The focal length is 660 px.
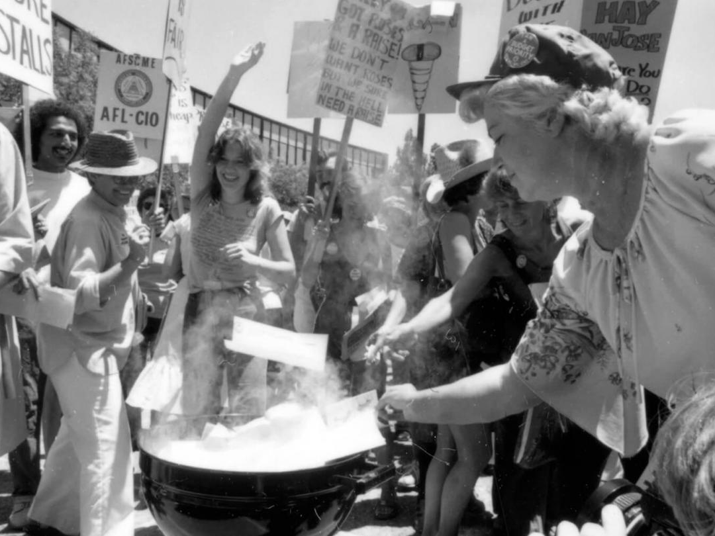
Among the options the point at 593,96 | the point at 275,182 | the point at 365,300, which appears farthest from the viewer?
the point at 275,182

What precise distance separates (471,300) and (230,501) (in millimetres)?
1262

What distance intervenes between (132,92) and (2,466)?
2.63 metres

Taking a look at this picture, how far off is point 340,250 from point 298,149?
5188 mm

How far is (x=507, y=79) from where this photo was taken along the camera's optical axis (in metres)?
1.54

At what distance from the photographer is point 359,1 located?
12.2 feet

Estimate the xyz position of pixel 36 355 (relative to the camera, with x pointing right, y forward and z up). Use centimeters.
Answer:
(-173, 356, -47)

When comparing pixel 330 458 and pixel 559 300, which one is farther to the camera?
pixel 330 458

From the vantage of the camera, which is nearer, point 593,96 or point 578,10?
point 593,96

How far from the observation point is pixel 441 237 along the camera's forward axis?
120 inches

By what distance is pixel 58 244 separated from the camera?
9.60 ft

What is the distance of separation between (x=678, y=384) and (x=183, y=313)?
2.58 metres

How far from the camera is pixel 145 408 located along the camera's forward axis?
10.2ft

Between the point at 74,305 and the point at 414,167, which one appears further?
the point at 414,167

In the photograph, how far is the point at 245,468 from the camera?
2174 millimetres

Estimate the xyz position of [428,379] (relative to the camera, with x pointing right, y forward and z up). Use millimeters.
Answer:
(332, 3128, -526)

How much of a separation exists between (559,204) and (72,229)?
2.12m

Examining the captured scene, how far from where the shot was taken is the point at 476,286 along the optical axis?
265 cm

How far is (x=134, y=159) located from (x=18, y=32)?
0.89 metres

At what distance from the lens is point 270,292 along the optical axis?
11.9ft

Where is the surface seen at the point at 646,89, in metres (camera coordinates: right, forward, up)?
(1.30, 2.99, 0.80)

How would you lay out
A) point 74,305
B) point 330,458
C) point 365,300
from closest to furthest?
point 330,458 < point 74,305 < point 365,300

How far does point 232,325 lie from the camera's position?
11.1 feet
